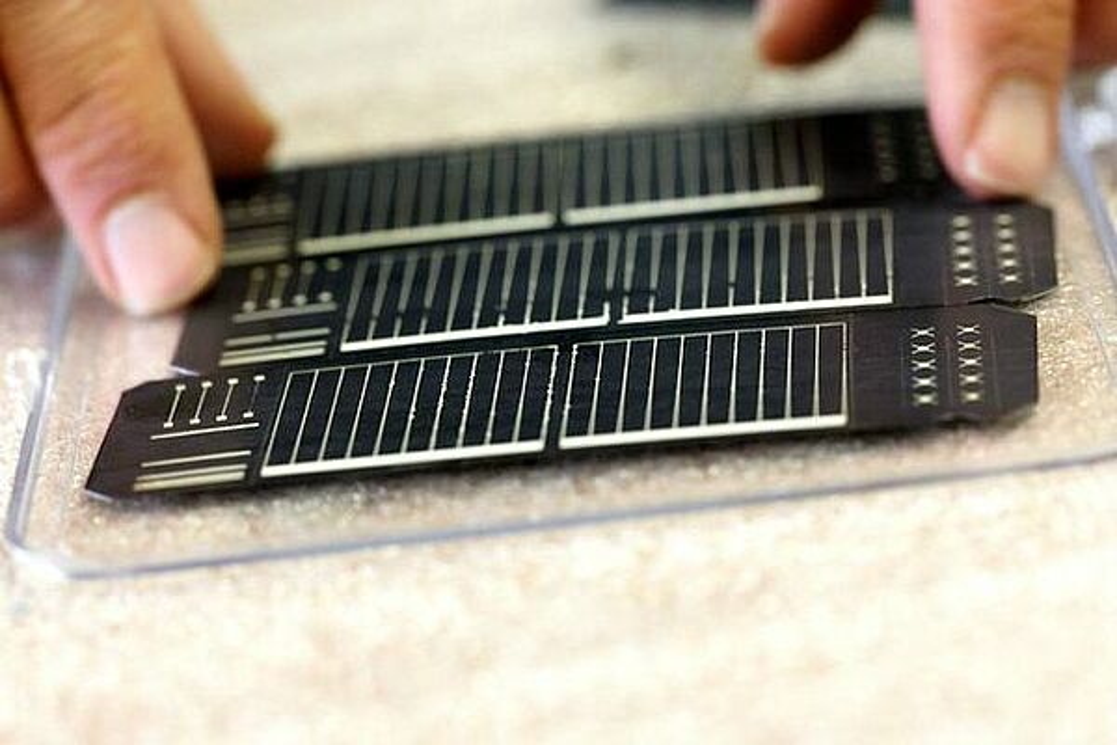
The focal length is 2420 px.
[request] Camera-to-flexible solar cell at (572, 395) range in cm? No need to be exact.
[reply] It's roughly 30 cm from the lens.
[request] From where this photo was taken, how far away is the spot at pixel (79, 176) in cm? No need to be exact.
[reply] The spot at pixel (79, 176) sits about 35 cm away.
[request] Could you work out the distance between the spot at pixel (708, 252) and the flexible solar cell at (572, 395) in cm? No need to be exact.
[reply] Somewhere around 4 cm.
[request] quick q: the spot at pixel (708, 252) under 20 cm from the cam? Reply YES or NO.
[reply] NO
[request] Report the depth value at the spot at pixel (807, 67). [cm] No need to be exact.
[reply] Roughly 38 cm from the viewpoint.
[request] Based on this photo, what's the distance between the spot at pixel (807, 67) and the spot at pixel (71, 367) in cm? No need to be exact.
[reply] About 13 cm.
[request] So how far away from us is the spot at pixel (71, 367) in this picture in cm? No need to be exact.
[reply] About 33 cm.
